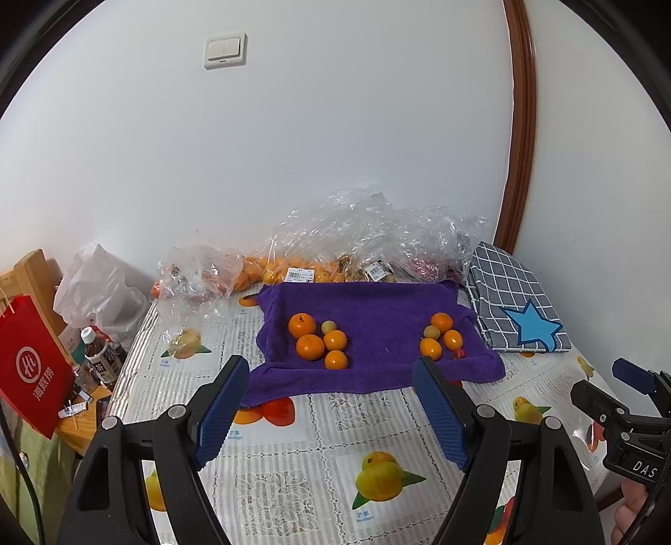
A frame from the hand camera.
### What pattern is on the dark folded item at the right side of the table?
A white grid with a blue star

### Need to know the nearer one: the point at (143, 294) or the point at (474, 309). Return JSON.
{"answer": "point at (474, 309)"}

### Find the distance between the point at (388, 315) and the camera. Use centimeters. Return JSON.
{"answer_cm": 45.7}

### Which of the two, the purple towel @ (378, 310) or the point at (381, 360), is further from the camera? Return JSON.
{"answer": "purple towel @ (378, 310)"}

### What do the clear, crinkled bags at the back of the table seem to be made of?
They seem to be made of thin transparent plastic.

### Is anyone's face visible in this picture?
No, there is no face in view.

